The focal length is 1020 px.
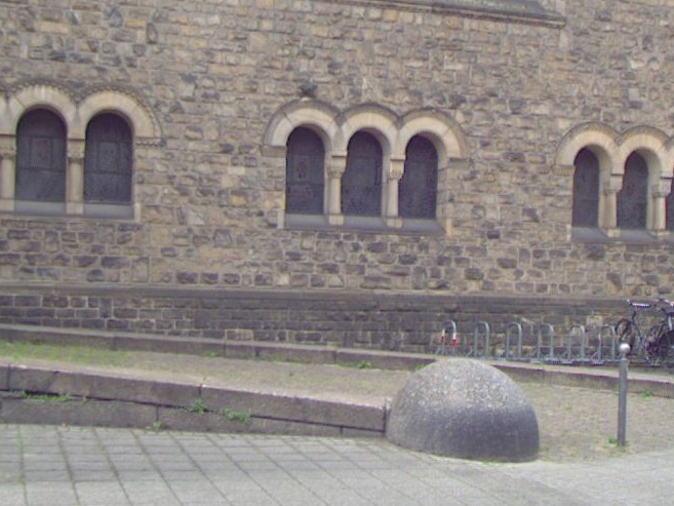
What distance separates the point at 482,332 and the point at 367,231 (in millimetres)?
2610

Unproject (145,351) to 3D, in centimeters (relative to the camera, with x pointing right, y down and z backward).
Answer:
(-262, 129, -1369)

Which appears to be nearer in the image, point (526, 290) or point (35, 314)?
point (35, 314)

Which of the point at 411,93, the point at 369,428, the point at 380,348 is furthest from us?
the point at 411,93

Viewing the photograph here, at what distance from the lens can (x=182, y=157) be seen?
1606cm

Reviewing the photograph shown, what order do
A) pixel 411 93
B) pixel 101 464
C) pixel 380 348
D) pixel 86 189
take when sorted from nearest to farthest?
pixel 101 464 < pixel 380 348 < pixel 86 189 < pixel 411 93

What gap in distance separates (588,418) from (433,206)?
7491 mm

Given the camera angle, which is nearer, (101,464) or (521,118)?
(101,464)

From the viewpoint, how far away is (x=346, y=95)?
55.6ft

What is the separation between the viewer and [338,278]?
55.1 feet

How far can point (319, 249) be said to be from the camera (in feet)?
55.1

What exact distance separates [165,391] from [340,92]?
30.3ft

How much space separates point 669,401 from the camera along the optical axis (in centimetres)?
1291

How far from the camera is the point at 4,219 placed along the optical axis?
15.1m

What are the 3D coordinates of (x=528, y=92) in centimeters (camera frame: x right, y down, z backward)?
(330, -266, -1802)

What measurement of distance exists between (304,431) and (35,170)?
346 inches

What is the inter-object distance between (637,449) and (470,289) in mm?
8474

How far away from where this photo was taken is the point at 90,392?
8481mm

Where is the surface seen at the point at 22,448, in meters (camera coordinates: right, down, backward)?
(-2.32, 1.38, -7.34)

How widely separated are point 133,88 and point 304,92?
2777 millimetres

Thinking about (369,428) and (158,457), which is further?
(369,428)

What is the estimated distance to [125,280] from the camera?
15730 millimetres

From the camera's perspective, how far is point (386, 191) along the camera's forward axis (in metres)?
17.4
